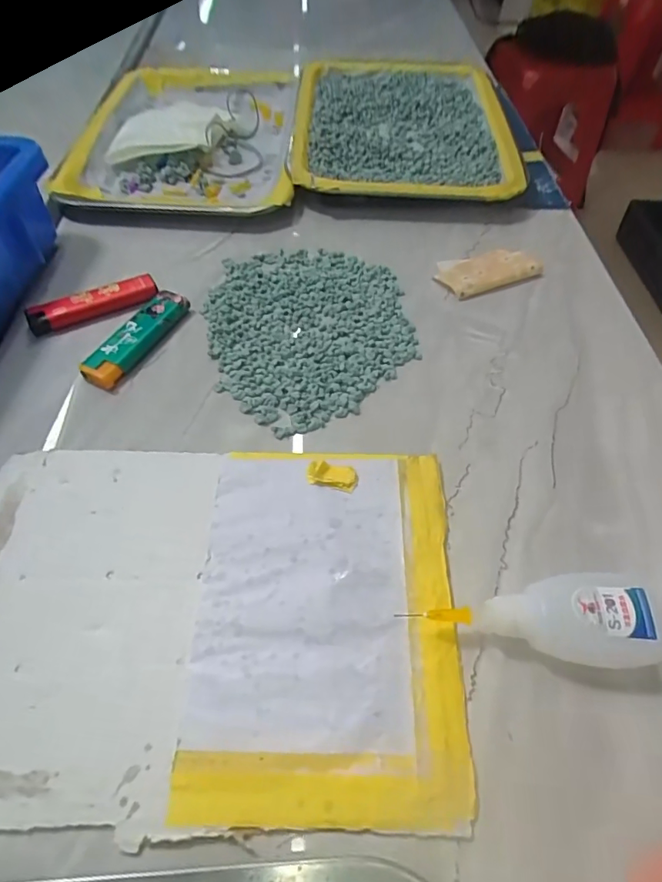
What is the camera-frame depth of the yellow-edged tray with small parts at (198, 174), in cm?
44.8
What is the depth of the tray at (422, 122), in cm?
45.7
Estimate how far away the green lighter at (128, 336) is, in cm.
30.3
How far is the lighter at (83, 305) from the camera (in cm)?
32.0
